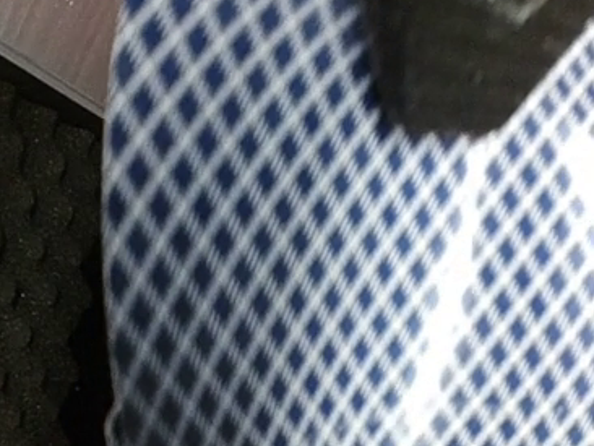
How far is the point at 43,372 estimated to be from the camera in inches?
8.29

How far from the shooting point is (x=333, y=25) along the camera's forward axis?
0.052m

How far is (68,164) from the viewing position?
0.215 m

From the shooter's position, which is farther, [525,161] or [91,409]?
[91,409]

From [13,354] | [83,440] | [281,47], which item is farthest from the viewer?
[83,440]

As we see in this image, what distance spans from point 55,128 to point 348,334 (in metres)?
0.188

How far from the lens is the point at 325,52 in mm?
52

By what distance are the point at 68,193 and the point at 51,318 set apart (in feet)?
0.170

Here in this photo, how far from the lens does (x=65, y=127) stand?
21.0 cm

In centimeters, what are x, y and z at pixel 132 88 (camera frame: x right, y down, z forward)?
(-1.6, -1.3, 4.9)

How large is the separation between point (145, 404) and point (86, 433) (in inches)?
8.15

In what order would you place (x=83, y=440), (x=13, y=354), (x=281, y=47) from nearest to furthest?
(x=281, y=47) → (x=13, y=354) → (x=83, y=440)

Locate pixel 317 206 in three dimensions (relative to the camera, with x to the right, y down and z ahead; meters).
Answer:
(0.002, -0.002, 0.054)

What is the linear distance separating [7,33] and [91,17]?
4.11 inches

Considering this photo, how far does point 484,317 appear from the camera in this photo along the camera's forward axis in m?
0.055

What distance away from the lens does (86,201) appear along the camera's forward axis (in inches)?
9.03

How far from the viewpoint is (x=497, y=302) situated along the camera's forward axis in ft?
0.182

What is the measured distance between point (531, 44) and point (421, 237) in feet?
0.077

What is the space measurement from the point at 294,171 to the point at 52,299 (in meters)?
0.193

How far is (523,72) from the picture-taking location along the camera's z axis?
0.053 metres

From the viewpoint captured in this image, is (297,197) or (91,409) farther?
(91,409)

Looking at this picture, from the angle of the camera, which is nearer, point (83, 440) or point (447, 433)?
point (447, 433)

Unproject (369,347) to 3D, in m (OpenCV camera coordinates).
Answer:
(0.007, 0.013, 0.054)
